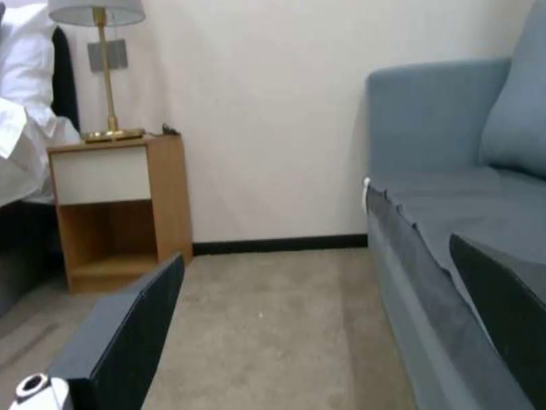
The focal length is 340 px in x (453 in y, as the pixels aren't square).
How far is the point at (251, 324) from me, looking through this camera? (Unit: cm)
105.9 cm.
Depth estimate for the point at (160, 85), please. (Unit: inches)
61.0 in.
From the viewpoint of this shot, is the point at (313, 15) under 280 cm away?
Yes.
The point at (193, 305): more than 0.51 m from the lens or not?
Yes.
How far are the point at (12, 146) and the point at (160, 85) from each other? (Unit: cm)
64.2 cm.
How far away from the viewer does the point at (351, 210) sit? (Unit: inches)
59.8 in.
